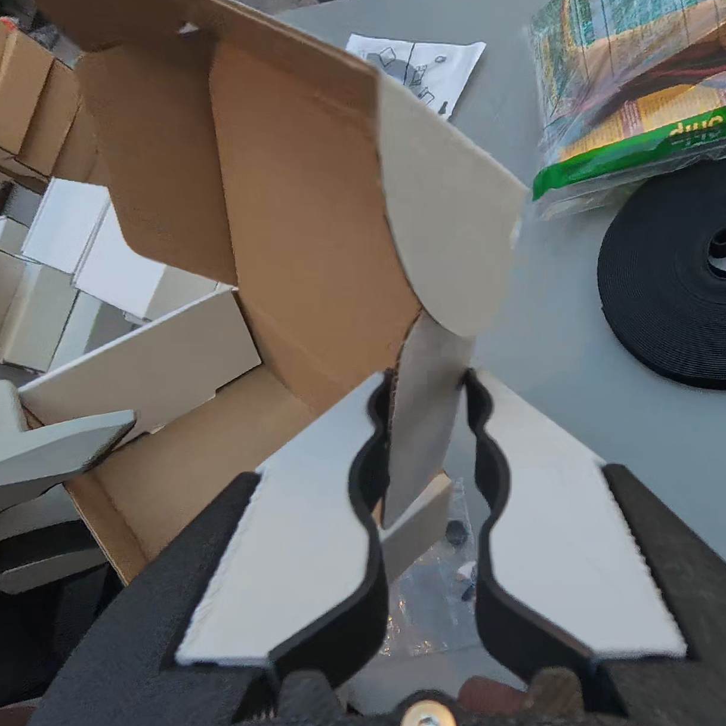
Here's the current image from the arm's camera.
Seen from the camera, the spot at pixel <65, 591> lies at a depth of 0.744 m.
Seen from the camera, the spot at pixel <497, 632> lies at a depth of 0.066 m.
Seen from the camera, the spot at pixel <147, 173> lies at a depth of 0.219 m.
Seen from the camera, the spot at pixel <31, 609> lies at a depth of 0.861 m.
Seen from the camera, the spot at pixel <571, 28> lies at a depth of 0.372 m.
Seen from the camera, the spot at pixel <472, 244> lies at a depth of 0.101 m.
